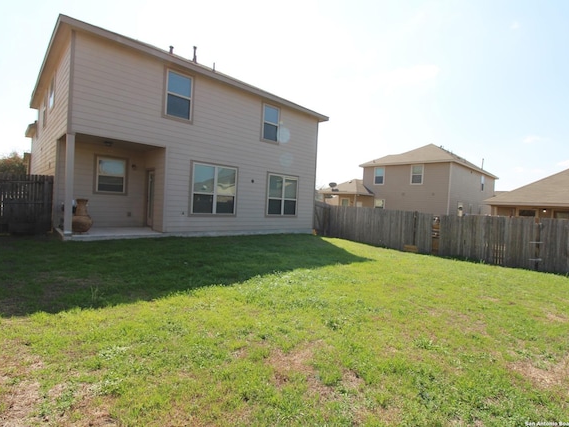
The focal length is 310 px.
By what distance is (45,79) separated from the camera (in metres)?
11.8

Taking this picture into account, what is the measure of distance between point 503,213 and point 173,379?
20.2m

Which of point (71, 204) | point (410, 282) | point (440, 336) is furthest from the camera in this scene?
point (71, 204)

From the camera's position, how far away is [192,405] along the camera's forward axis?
2.26 m

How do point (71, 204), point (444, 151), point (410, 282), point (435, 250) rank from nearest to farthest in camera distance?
point (410, 282) < point (71, 204) < point (435, 250) < point (444, 151)

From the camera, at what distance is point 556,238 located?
8839 mm

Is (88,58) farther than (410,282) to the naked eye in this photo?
Yes

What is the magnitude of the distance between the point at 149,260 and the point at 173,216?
349 centimetres

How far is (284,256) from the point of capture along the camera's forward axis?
26.4ft

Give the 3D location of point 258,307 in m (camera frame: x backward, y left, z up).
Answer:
(-4.29, 0.35, -1.29)

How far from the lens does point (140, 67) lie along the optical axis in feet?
29.6

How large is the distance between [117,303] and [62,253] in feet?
12.0

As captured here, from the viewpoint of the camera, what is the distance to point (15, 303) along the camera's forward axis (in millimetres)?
3962

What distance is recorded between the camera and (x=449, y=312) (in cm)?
456

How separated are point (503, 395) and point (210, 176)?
9.62 m

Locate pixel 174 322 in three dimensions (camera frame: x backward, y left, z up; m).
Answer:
(-3.61, 1.26, -1.25)

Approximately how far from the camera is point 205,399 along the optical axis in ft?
7.65

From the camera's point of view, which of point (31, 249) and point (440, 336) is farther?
point (31, 249)

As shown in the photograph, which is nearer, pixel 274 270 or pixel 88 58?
pixel 274 270

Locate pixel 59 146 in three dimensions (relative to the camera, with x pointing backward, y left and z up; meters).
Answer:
(-9.64, 6.82, 2.03)

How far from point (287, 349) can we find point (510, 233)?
9686mm

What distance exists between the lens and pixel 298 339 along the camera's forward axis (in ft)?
11.1

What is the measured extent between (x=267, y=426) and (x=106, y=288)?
3.69 meters
